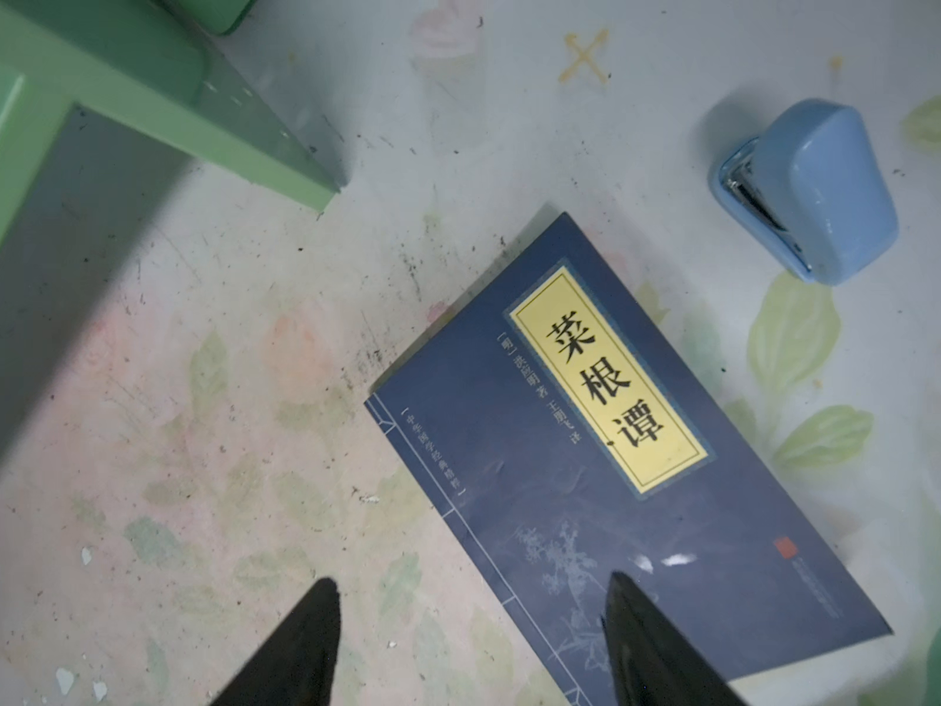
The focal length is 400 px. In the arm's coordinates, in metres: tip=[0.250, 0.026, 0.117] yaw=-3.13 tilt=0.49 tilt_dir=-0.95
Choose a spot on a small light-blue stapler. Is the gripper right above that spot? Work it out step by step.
Small light-blue stapler: at (805, 190)
Where the gripper would land: (520, 471)
Gap right in the picture ~ 0.094 m
Gap up in the picture ~ 0.102 m
Picture right, in the arm's axes = (cos(yaw), sin(yaw)) = (cos(-3.13), sin(-3.13)) = (-1.000, -0.012)
Picture up, in the arm's axes = (-sin(yaw), cos(yaw)) = (0.012, -1.000)
Move = gap right * picture right + gap up * picture up = 0.094 * (-1.000, -0.012) + 0.102 * (0.012, -1.000) = (-0.093, -0.103) m
New position = tip + move = (0.250, 0.026) + (-0.093, -0.103) = (0.157, -0.077) m
Length of the move = sqrt((-0.093)**2 + (-0.103)**2) = 0.139 m
Lined up (within 0.02 m)? 0.139 >= 0.02, so no
